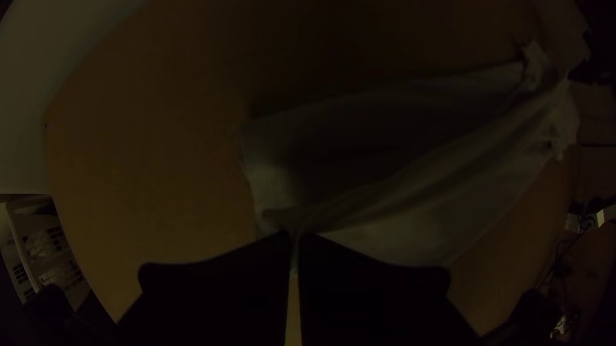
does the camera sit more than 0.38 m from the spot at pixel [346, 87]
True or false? False.
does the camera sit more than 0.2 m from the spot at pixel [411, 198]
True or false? False.
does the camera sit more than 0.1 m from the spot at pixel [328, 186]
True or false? True.
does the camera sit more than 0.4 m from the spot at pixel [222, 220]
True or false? False.
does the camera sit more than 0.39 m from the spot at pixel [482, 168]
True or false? False.
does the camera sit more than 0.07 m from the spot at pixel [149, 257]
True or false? True.
